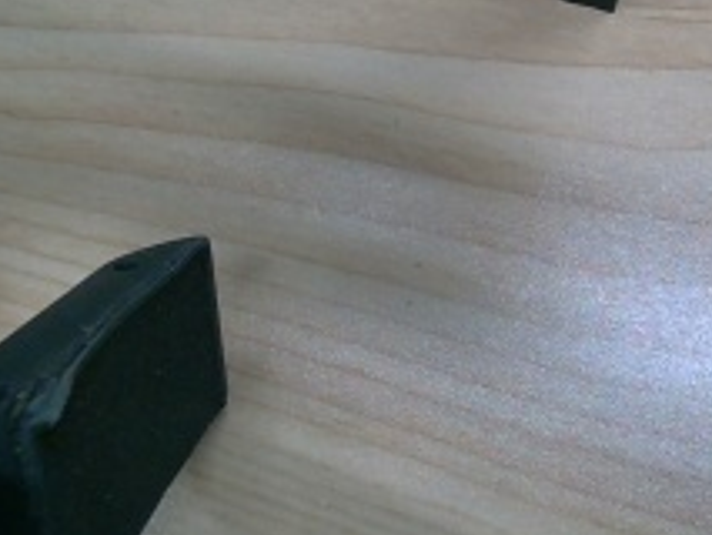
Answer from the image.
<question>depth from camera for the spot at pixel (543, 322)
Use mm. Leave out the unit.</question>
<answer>141</answer>
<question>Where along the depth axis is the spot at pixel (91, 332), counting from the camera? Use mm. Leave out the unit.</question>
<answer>78</answer>
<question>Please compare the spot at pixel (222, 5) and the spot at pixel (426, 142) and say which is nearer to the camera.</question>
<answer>spot at pixel (426, 142)</answer>
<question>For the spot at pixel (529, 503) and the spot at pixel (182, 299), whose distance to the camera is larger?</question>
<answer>spot at pixel (529, 503)</answer>
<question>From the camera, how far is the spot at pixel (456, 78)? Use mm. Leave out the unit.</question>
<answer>163</answer>
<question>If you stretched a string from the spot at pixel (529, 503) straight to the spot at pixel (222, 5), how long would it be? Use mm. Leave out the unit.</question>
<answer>136</answer>
